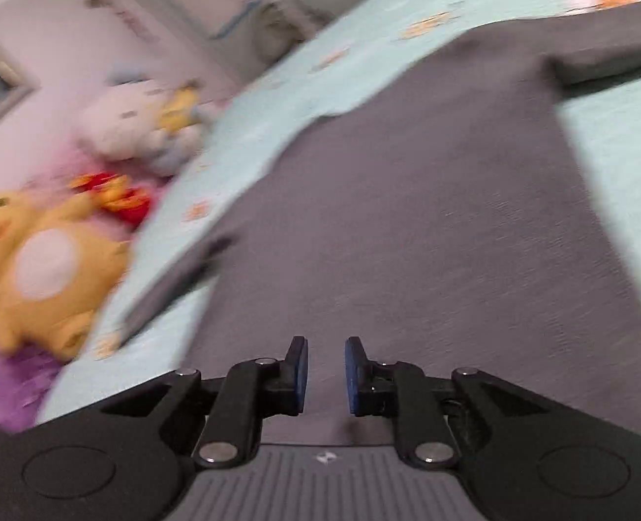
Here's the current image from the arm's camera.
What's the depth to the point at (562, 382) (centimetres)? Estimated at 11.9 centimetres.
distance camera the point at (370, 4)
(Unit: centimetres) Estimated at 103.0 centimetres.
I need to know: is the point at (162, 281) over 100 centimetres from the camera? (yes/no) No
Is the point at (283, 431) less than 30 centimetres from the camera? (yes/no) Yes
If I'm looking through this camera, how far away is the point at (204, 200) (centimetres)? Looks like 74.8 centimetres.
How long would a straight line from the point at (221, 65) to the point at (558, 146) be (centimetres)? I'd say 268.5 centimetres.
